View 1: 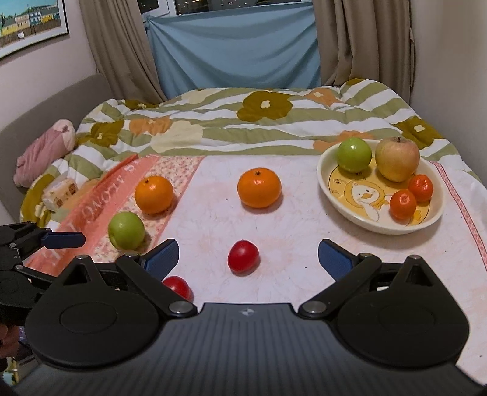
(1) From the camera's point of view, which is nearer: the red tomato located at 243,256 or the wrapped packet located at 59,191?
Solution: the red tomato
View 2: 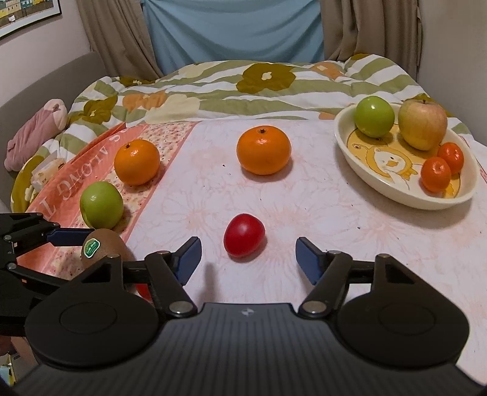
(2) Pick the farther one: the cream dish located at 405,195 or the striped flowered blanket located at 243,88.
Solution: the striped flowered blanket
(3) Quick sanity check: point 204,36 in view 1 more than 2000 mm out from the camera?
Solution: no
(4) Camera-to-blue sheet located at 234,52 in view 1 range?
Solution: 1333 mm
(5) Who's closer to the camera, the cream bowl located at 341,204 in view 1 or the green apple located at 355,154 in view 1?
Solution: the cream bowl
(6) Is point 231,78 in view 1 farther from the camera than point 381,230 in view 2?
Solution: yes
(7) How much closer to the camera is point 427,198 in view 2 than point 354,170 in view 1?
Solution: 162 mm
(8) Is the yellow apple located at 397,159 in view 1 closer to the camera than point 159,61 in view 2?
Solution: yes
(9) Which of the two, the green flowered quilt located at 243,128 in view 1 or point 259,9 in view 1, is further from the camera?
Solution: point 259,9 in view 1
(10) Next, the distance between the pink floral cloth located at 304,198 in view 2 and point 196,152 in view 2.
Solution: 160 mm
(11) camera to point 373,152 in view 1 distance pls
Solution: 342 mm
